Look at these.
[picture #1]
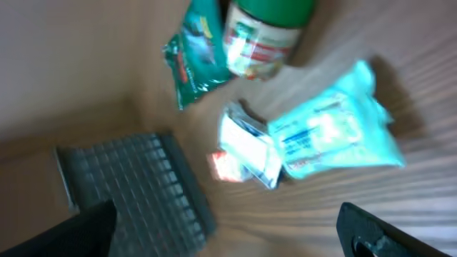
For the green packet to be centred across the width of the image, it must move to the left.
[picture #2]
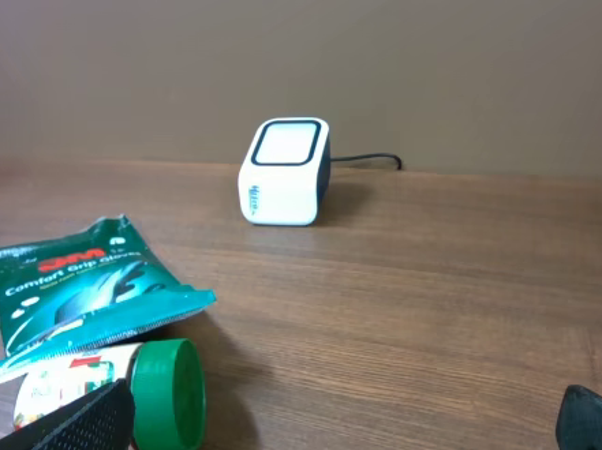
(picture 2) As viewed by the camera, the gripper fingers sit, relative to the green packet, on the right.
